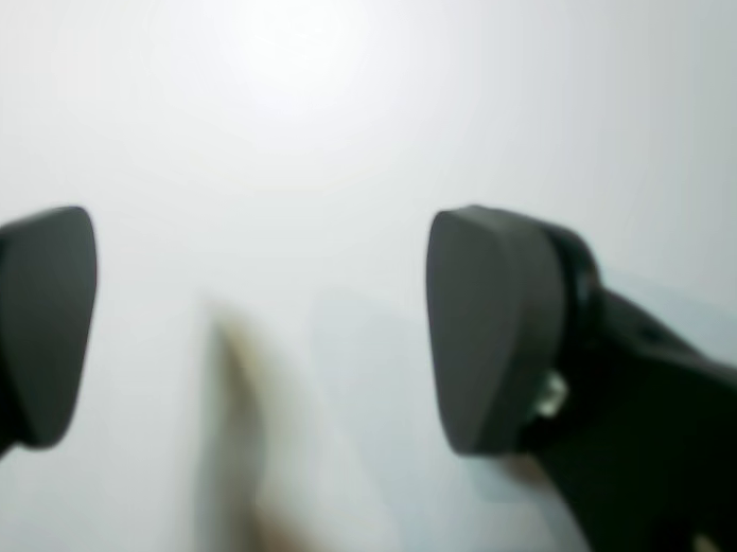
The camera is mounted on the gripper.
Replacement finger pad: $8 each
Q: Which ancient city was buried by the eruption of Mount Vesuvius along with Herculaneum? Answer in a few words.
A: Pompeii
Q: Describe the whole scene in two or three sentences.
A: Two dark gripper fingers reach in from the left and right sides, with a gap between them. Behind them is a plain, pale surface that is brightest near the top and has faint bluish shadows lower down. A blurry, streaked shape with tan and grey tones rises from the bottom, too unclear to identify.
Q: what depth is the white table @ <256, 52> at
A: 17.3 centimeters
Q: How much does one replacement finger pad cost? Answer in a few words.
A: $8
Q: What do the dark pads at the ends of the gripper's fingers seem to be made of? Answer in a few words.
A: Rubber or soft plastic
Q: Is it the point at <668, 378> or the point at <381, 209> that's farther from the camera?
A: The point at <381, 209>
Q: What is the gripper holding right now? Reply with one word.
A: Nothing
